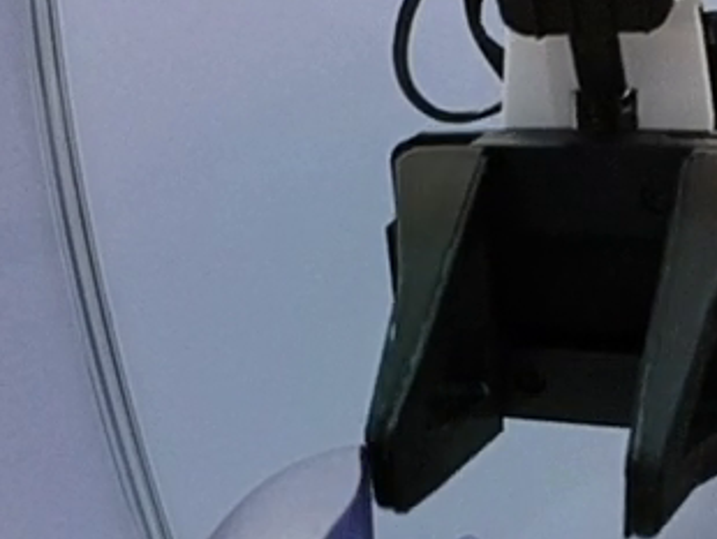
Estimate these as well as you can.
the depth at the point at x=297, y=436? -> approx. 87.3 centimeters
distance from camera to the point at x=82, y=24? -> approx. 87.0 centimeters
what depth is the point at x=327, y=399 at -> approx. 85.6 centimeters
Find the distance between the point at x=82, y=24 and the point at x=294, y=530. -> approx. 90.9 centimeters
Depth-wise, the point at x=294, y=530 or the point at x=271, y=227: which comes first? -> the point at x=294, y=530
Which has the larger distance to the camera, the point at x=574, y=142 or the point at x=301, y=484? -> the point at x=574, y=142
